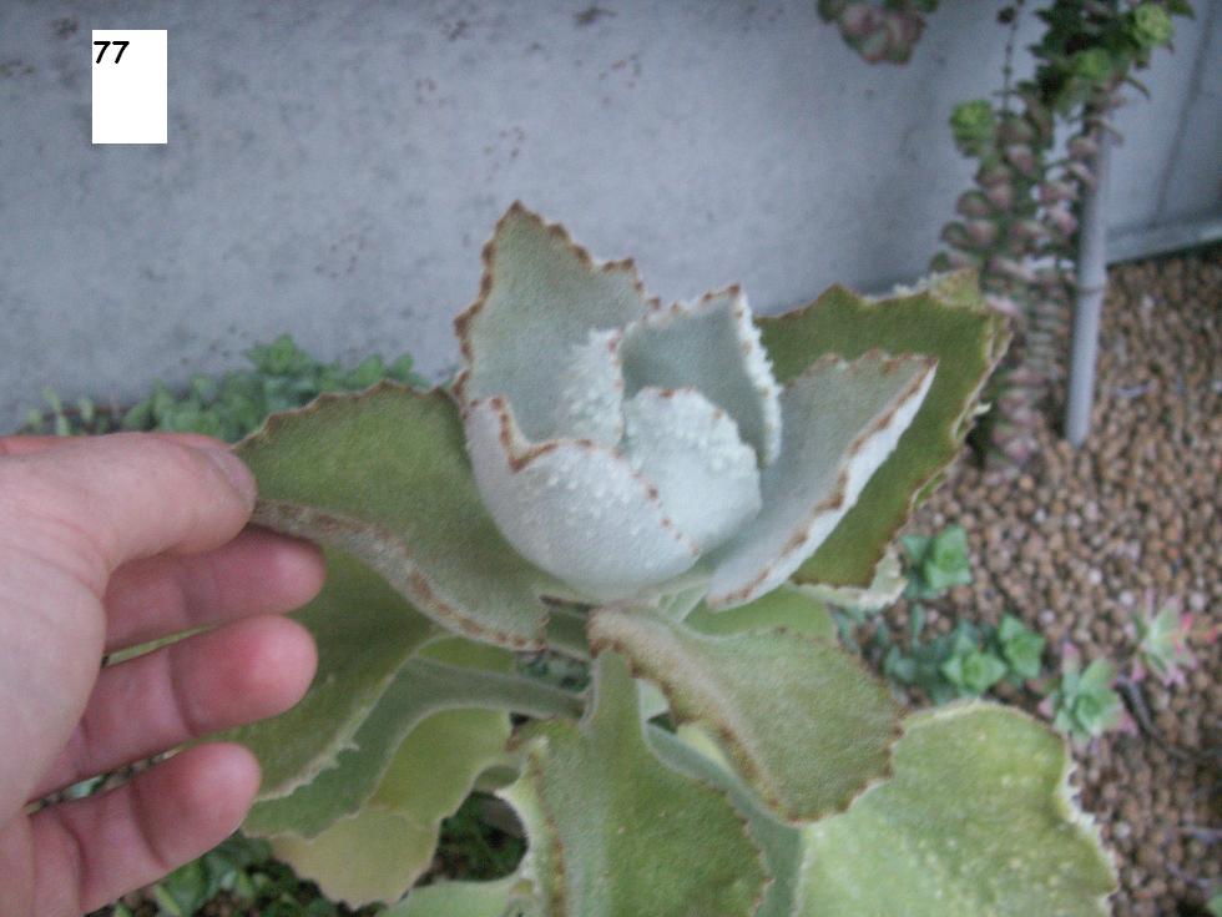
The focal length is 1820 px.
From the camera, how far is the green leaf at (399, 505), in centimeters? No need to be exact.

Maybe 40 cm.

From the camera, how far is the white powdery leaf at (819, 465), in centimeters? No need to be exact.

Maybe 39 cm.

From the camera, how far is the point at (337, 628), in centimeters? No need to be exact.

Maybe 44 cm.

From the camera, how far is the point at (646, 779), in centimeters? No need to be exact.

Maybe 40 cm.

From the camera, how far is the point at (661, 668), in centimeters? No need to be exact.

Maybe 37 cm.

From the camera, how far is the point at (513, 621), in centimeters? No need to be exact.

Maybe 39 cm.

